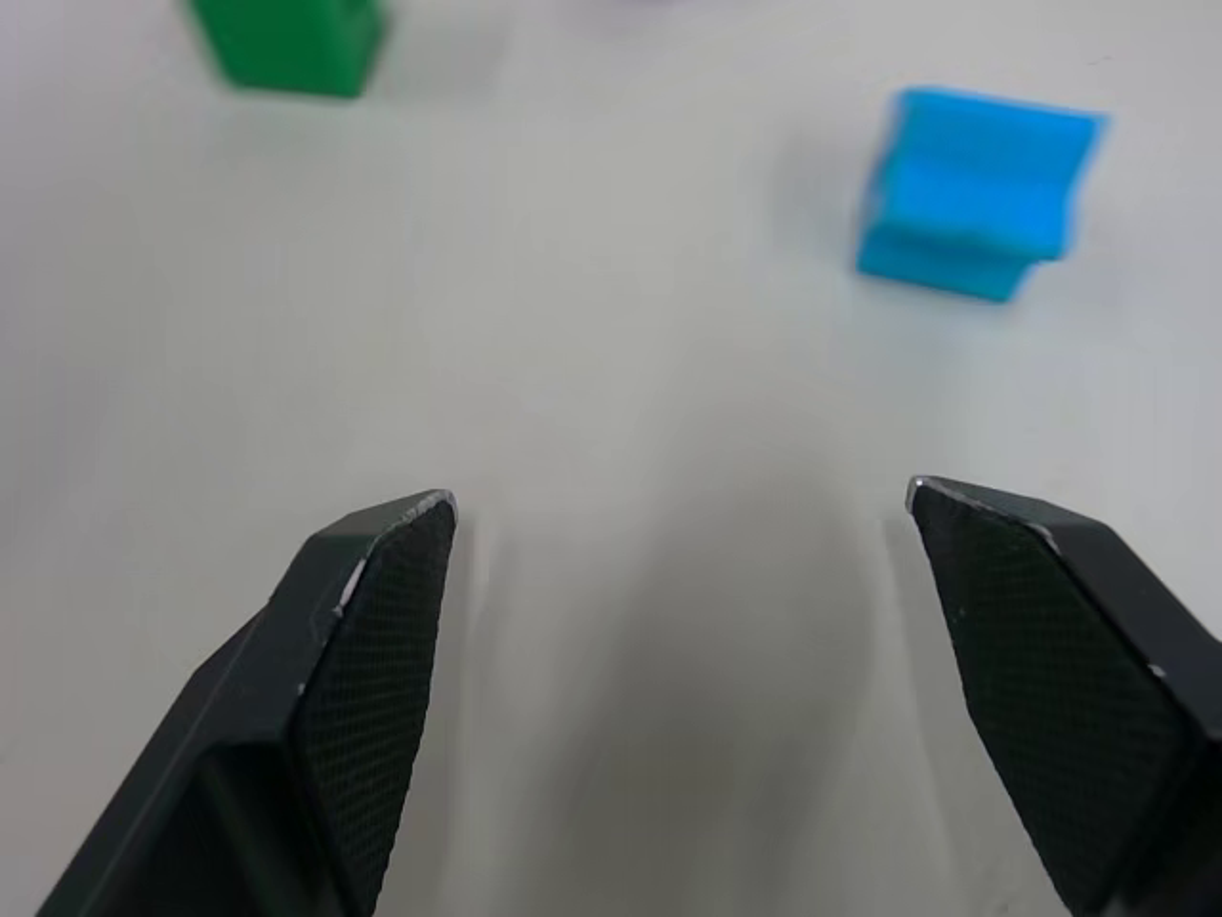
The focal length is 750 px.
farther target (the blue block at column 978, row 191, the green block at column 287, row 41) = The green block
